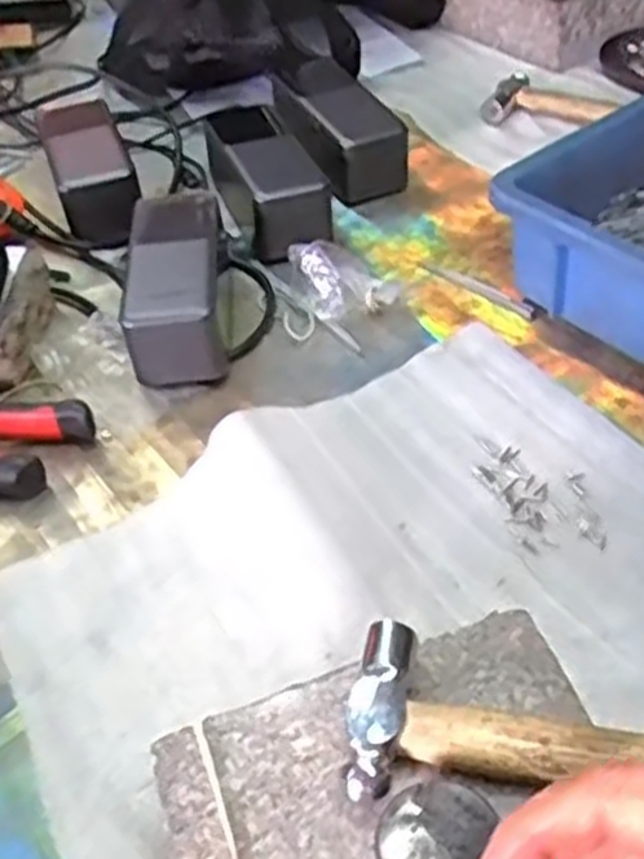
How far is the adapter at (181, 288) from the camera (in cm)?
59.1
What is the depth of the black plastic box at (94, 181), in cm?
70.3
